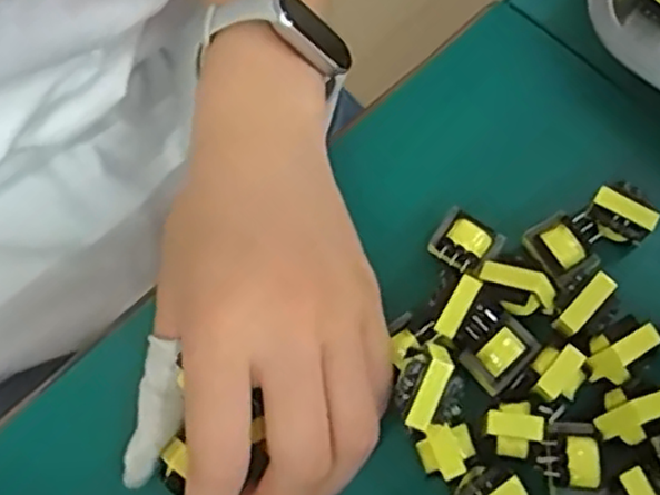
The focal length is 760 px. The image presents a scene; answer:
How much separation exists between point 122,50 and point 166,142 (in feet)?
0.226

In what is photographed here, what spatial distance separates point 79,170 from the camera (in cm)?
39.6

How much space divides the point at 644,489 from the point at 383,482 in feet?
0.295

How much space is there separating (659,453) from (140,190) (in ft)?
0.918

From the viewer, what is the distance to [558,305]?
11.35 inches

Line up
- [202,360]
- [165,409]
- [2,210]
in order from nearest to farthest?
[202,360] < [165,409] < [2,210]

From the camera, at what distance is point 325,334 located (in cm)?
26.2

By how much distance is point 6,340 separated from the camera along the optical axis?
0.432m

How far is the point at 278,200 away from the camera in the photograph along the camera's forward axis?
0.911 ft

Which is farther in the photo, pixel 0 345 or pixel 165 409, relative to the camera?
pixel 0 345

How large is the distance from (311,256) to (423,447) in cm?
7.7

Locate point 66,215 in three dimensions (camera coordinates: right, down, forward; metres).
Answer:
(-0.135, -0.018, 0.404)

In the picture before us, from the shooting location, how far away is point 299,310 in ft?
0.848

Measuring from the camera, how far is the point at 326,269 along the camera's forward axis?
27.2cm

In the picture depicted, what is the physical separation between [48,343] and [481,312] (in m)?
0.263

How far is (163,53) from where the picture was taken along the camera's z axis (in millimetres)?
427

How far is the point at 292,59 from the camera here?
311mm

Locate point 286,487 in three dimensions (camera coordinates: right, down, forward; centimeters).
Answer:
(-1.3, 7.5, 25.7)

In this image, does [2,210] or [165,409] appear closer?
[165,409]

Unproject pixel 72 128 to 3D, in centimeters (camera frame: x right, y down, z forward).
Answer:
(-12.3, -5.8, 37.0)

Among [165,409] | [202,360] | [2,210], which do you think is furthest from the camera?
[2,210]

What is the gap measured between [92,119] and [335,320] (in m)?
0.180
